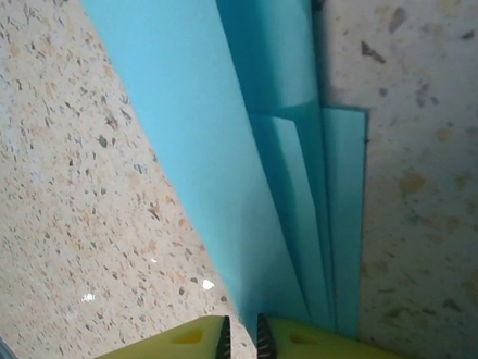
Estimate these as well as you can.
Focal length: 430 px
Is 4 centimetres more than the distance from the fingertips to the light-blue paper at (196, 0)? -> no
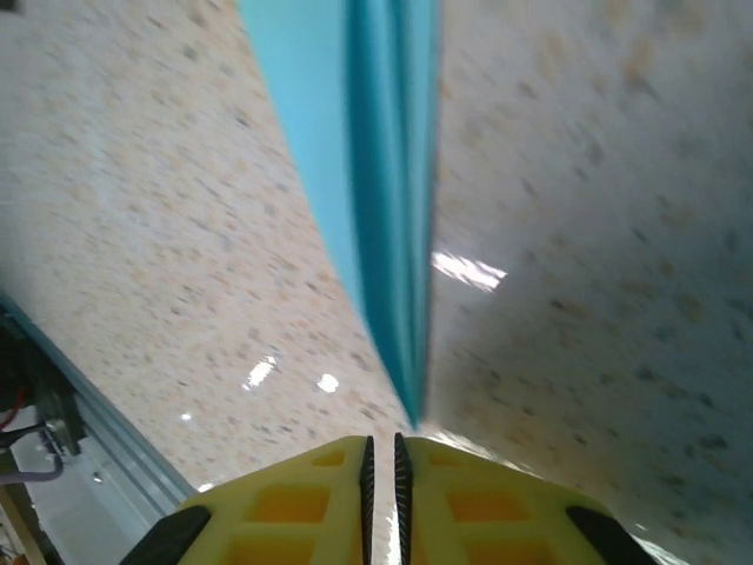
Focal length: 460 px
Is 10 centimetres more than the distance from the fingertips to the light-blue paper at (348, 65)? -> yes
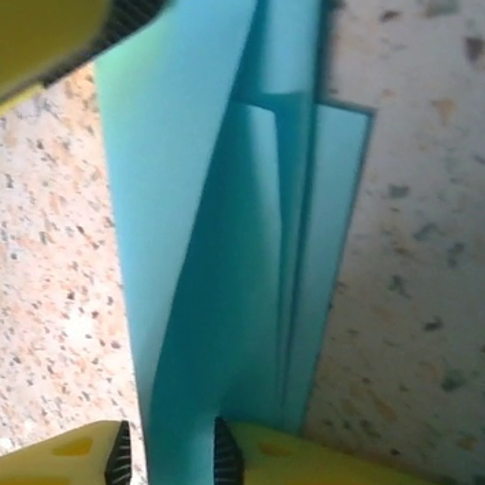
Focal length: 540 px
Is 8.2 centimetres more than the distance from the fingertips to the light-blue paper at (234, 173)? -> yes
